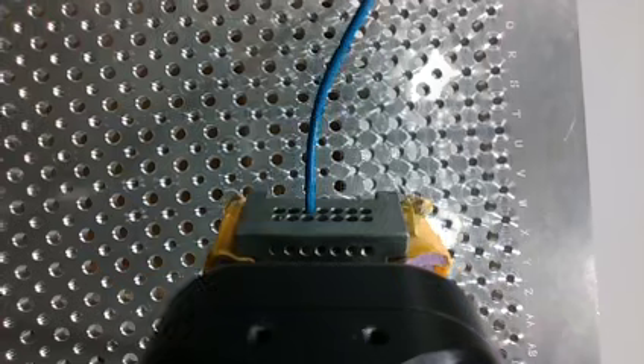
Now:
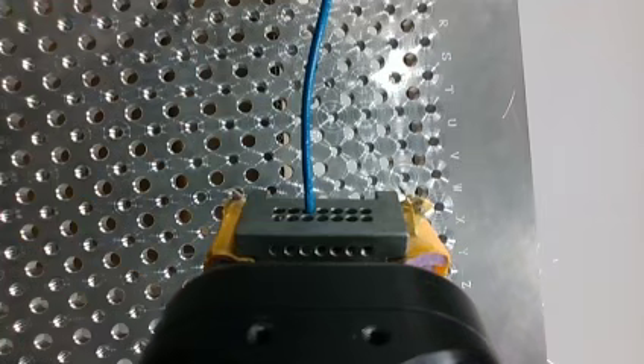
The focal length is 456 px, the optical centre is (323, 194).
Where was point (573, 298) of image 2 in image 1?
[625, 307]
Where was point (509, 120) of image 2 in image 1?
[570, 143]
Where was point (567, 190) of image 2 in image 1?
[621, 207]
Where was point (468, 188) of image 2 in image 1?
[533, 204]
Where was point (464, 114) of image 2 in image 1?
[529, 136]
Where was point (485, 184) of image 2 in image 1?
[547, 200]
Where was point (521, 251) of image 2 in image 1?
[579, 262]
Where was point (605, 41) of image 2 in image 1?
out of view
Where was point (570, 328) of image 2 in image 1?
[622, 335]
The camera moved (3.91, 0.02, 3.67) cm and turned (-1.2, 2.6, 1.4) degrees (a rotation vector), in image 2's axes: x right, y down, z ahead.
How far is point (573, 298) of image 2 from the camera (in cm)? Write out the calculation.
In image 1: (625, 307)
Lens distortion: small
With the camera's turn undone = (625, 307) rotated by (1.2, -2.6, -1.4) degrees = (597, 287)
Shift in x = 597 - 573 = 24 px
Pixels from centre = 597 - 323 = 274 px
Depth = (focal length * move right - pixels from centre * move ahead) / shift = (456 * 3.91 - 274 * 3.67) / 24 = (1782.96 - 1005.58) / 24 = 777.38 / 24 = 32.4 cm
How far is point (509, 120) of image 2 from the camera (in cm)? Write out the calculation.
In image 1: (570, 143)
Lens distortion: small
With the camera's turn undone = (570, 143) rotated by (1.2, -2.6, -1.4) degrees = (543, 129)
Shift in x = 543 - 509 = 34 px
Pixels from centre = 543 - 323 = 220 px
Depth = (focal length * move right - pixels from centre * move ahead) / shift = (456 * 3.91 - 220 * 3.67) / 34 = (1782.96 - 807.4) / 34 = 975.56 / 34 = 28.7 cm
